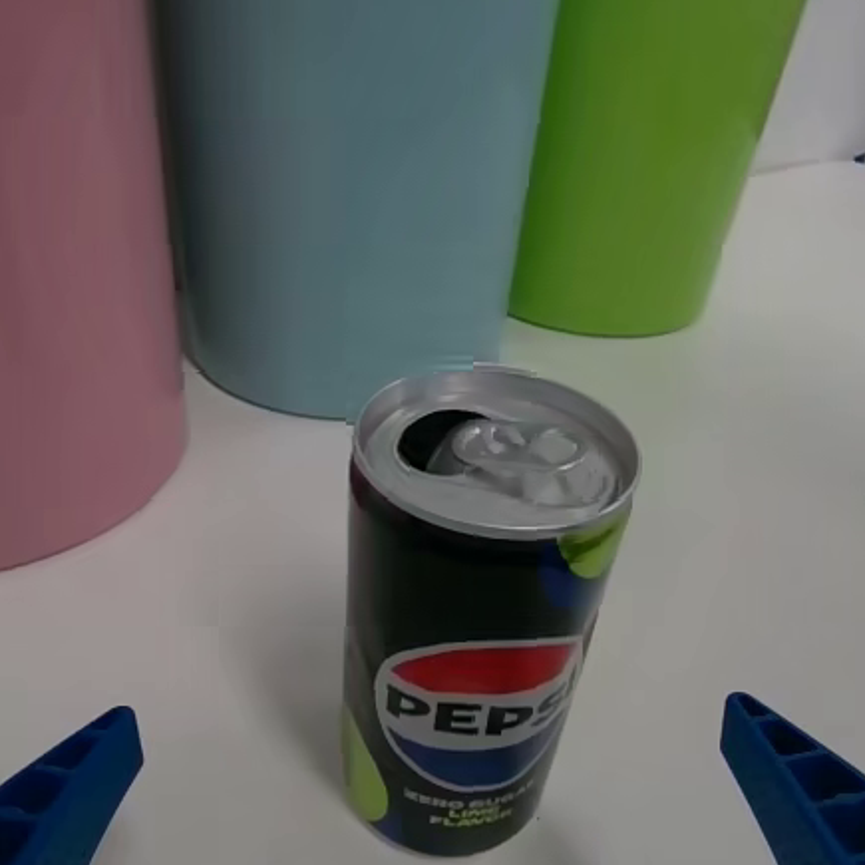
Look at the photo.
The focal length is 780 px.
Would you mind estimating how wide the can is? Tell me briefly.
It's about 0.048 m across.

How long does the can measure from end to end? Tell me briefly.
Maybe 0.113 m.

